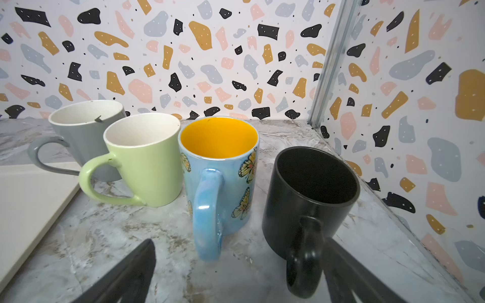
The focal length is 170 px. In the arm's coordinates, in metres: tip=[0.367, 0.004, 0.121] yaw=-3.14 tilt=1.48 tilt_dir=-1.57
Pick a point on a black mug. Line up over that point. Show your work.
Black mug: at (312, 188)
Going straight down, the gripper lands: below the image
Error right in the image ≈ 0.097 m
Error up in the image ≈ 0.110 m
Image right, in the arm's axes = (cos(yaw), sin(yaw)) = (cos(-3.14), sin(-3.14)) = (-1.000, -0.002)
Image up, in the arm's axes = (-sin(yaw), cos(yaw)) = (0.002, -1.000)
Move = error right × image right + error up × image up = 0.097 × (-1.000, -0.002) + 0.110 × (0.002, -1.000) = (-0.097, -0.110) m
New position = tip + move = (0.367, 0.004) + (-0.097, -0.110) = (0.270, -0.106) m
Length of the move = √((-0.097)² + (-0.110)²) = 0.147 m
Lined up before the move (within 0.02 m)? 0.147 ≥ 0.02, so no
